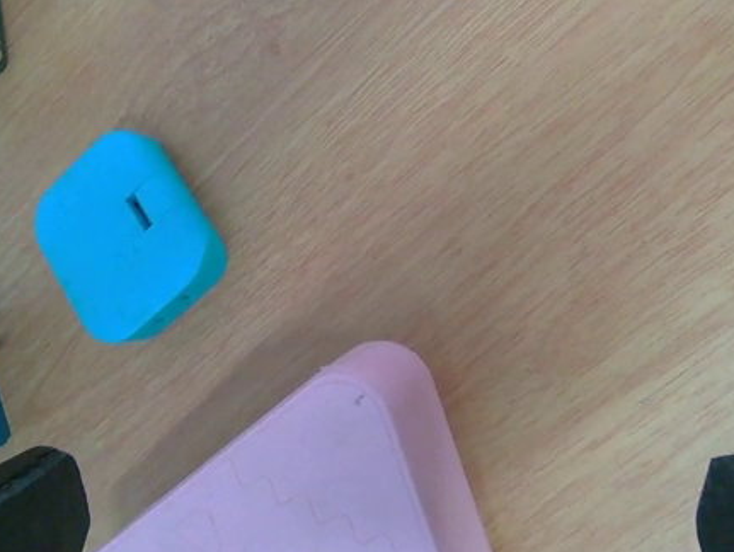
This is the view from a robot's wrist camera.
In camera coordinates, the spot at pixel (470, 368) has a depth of 0.203 metres.
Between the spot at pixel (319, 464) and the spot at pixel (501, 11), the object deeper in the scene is the spot at pixel (501, 11).
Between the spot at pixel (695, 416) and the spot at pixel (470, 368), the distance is 0.064 metres.
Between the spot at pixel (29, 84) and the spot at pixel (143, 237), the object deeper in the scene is the spot at pixel (29, 84).
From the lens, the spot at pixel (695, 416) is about 0.181 metres away.
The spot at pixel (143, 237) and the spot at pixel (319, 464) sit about 0.105 metres from each other.
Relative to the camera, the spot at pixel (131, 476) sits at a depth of 0.247 metres.
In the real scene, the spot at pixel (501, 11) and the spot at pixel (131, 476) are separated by 0.205 metres, point to point.
